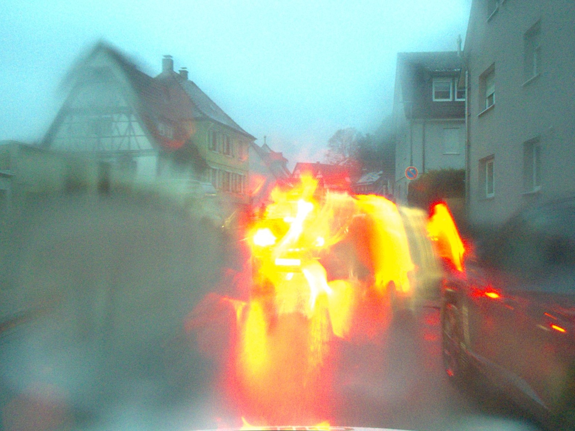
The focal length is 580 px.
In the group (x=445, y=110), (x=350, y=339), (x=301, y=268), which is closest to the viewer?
(x=350, y=339)

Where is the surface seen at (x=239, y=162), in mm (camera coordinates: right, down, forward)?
(-4111, -4295, 49624)

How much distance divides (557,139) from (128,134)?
2753 centimetres

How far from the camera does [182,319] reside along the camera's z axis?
27.4ft

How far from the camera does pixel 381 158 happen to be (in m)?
27.4

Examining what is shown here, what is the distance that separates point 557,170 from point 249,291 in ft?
24.7

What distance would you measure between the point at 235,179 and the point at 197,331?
40.9 meters

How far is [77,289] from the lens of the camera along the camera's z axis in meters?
10.7

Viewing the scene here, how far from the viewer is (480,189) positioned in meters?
20.0

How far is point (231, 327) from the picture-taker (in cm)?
783

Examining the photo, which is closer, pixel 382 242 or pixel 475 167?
pixel 382 242

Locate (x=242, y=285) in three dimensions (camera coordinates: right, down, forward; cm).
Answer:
(-93, 137, 1187)

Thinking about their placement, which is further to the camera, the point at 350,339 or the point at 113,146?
the point at 113,146

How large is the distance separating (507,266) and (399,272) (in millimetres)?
8582

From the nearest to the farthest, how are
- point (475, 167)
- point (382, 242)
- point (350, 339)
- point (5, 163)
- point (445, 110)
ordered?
point (350, 339) < point (382, 242) < point (475, 167) < point (5, 163) < point (445, 110)

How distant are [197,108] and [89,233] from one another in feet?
53.9

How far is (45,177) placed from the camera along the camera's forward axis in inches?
977

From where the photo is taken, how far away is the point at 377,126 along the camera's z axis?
2723 cm

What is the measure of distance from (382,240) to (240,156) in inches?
1473

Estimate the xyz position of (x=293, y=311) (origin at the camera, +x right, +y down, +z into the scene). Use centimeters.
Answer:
(12, 184, 1172)

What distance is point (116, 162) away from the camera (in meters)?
35.6

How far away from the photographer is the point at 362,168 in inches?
1083

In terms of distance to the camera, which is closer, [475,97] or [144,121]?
[475,97]
